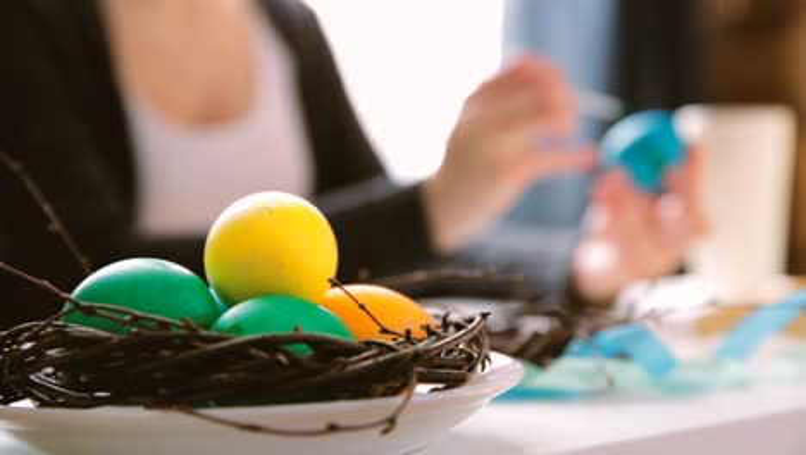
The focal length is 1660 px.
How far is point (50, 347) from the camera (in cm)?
50.3
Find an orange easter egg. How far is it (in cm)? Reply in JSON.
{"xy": [379, 309], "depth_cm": 56.3}
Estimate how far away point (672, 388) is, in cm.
67.5
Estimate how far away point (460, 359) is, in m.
0.532
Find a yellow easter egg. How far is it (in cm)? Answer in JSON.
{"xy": [271, 249], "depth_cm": 54.4}
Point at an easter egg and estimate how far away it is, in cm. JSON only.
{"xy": [145, 293], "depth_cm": 53.8}
